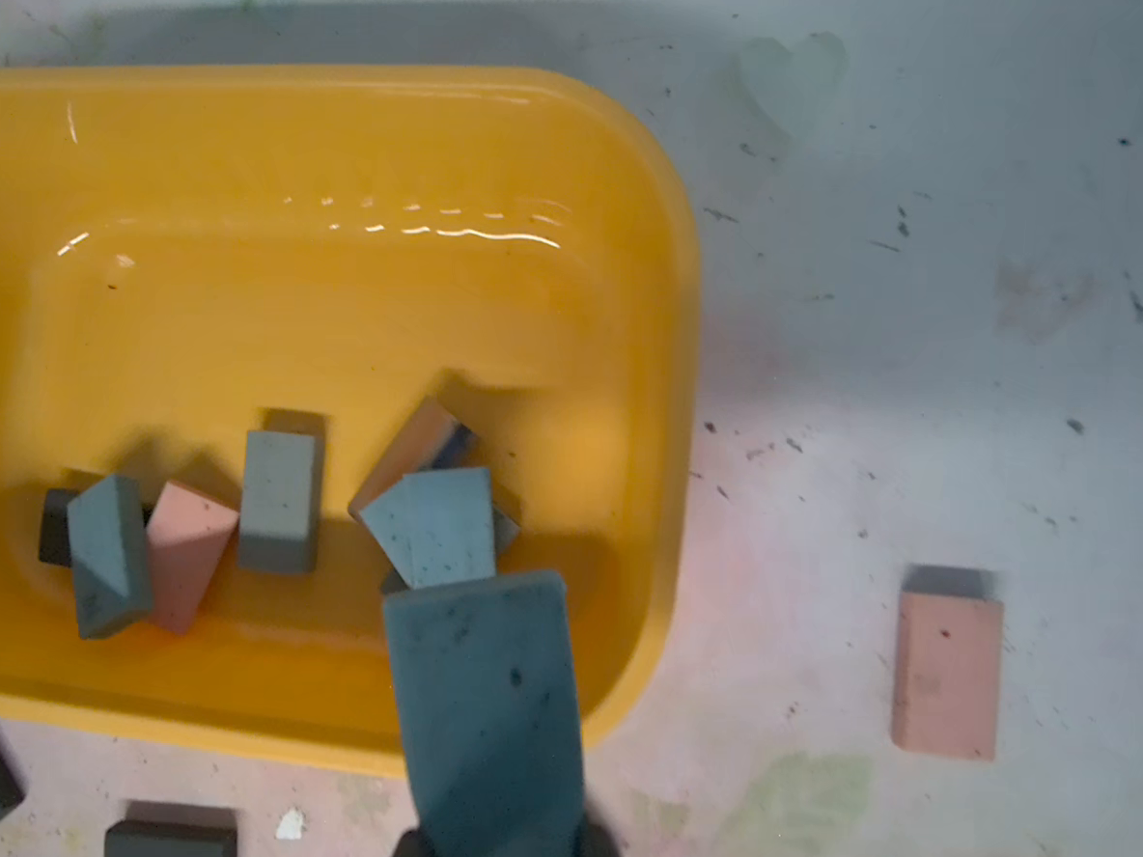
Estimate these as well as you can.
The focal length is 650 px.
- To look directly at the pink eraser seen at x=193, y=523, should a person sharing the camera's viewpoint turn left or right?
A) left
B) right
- A
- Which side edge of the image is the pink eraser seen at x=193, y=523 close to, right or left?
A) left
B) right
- A
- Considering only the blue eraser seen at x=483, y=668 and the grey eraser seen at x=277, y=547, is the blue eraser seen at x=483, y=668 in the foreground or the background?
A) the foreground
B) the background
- A
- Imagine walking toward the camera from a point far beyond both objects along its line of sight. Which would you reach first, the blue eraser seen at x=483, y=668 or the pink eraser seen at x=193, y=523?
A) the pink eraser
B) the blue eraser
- A
